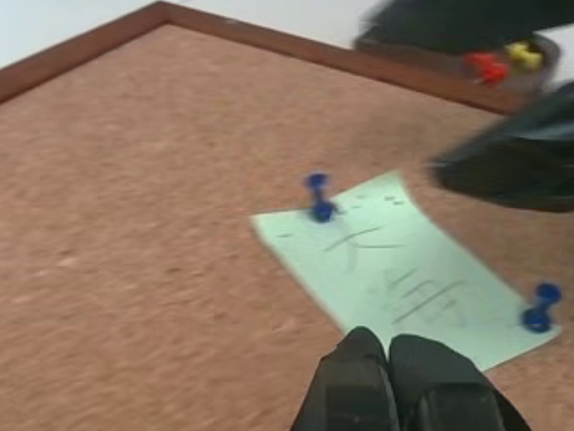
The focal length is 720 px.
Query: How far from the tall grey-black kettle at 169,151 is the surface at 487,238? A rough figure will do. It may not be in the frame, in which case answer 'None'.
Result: None
Query: Any green note in view?
Result: Yes.
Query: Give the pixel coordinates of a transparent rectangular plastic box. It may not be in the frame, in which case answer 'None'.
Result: None
